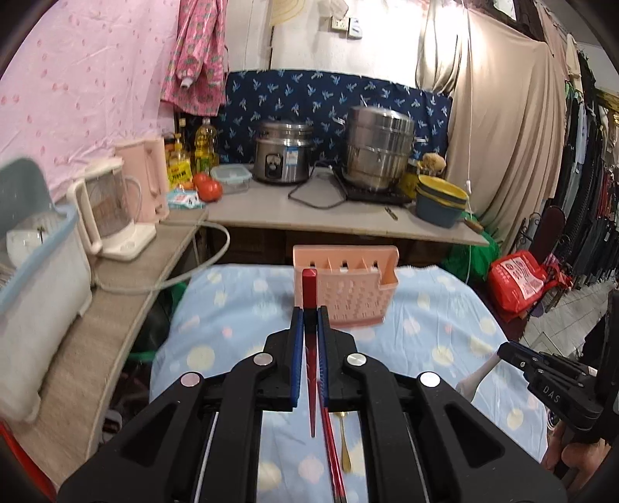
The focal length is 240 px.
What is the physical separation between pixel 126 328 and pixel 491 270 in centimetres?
133.7

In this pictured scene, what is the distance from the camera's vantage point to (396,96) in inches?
38.36

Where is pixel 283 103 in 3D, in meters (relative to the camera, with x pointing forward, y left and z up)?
(0.999, 0.128, 0.723)

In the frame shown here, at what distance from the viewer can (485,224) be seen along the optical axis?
1212 millimetres

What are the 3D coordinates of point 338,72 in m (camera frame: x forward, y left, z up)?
(0.910, -0.139, 0.865)

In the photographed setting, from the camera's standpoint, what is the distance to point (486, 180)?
102.1 cm

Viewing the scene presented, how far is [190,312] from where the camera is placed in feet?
1.381

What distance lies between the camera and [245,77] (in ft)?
2.971

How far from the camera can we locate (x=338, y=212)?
812 millimetres

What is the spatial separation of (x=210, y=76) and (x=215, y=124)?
294mm

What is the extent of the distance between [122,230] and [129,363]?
0.359m

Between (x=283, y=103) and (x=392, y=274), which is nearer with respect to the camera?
(x=392, y=274)

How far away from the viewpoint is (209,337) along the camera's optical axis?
38.9cm

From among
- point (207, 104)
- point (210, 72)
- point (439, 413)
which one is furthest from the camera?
point (207, 104)

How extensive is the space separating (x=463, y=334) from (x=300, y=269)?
1.245 feet

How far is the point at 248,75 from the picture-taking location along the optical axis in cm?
89.9

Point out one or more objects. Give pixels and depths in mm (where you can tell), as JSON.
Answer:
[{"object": "red chopstick", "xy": [309, 293]}, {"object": "pink holder", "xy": [348, 293], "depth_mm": 394}]

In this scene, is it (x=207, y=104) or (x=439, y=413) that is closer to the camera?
(x=439, y=413)
